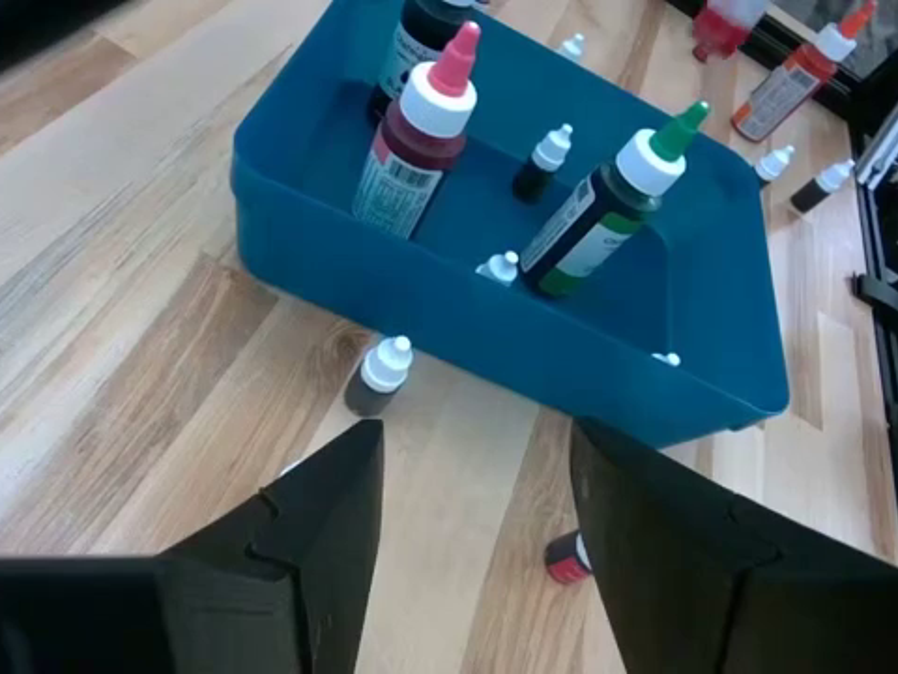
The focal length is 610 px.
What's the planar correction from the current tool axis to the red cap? 0.2 cm left and 7.6 cm up in the gripper's frame.
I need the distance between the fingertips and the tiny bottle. approx 13.0 cm
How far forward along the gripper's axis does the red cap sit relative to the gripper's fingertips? 14.6 cm forward.
